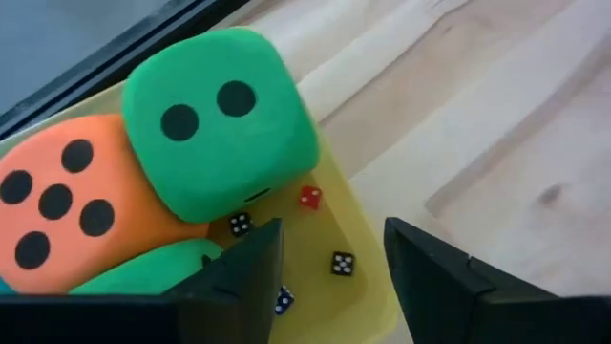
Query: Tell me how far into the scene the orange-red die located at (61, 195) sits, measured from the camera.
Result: 14.3 cm.
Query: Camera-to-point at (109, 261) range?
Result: 13.8 cm.
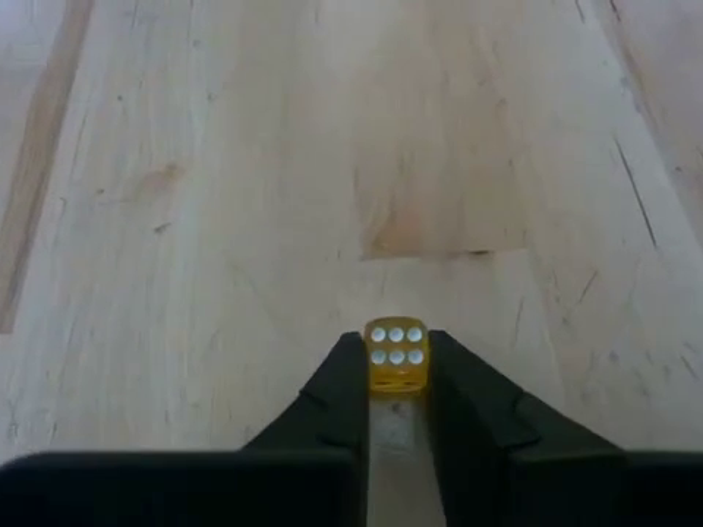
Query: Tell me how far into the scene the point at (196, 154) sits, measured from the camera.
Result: 13.9 cm.
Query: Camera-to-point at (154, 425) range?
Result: 10.6 cm.
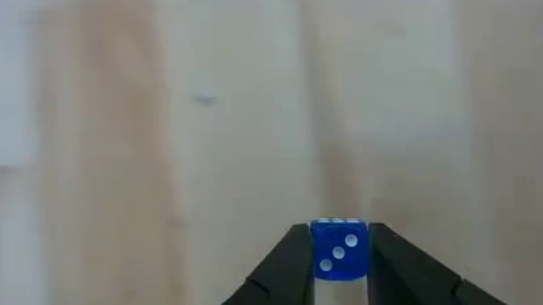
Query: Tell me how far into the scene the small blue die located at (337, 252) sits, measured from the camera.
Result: 10.1 cm.
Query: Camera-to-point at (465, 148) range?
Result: 12.4 cm.
